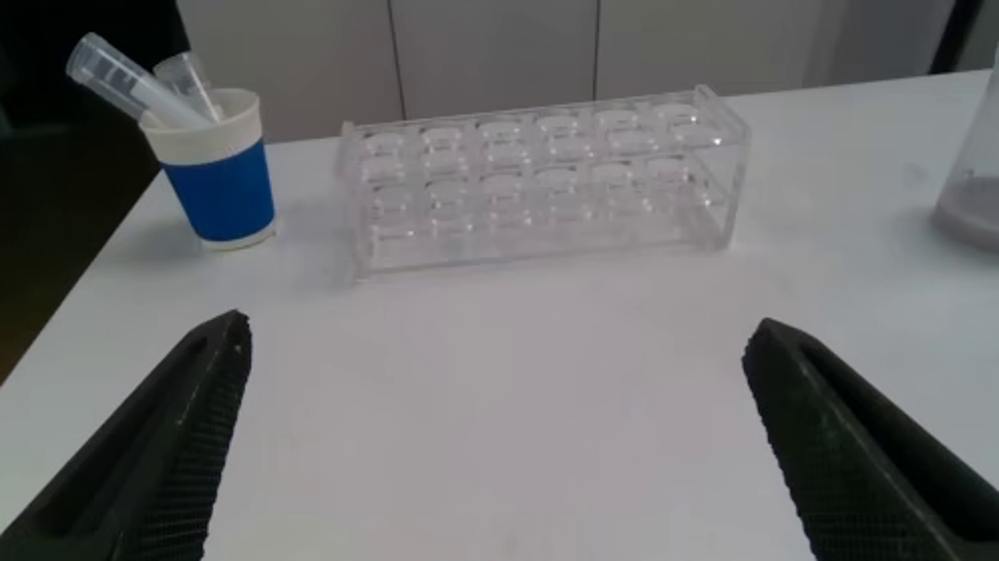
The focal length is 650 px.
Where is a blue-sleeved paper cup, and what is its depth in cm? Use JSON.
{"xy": [214, 157], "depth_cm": 41.6}
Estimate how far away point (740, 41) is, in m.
1.103
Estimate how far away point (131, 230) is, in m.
0.507
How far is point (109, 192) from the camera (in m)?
2.463
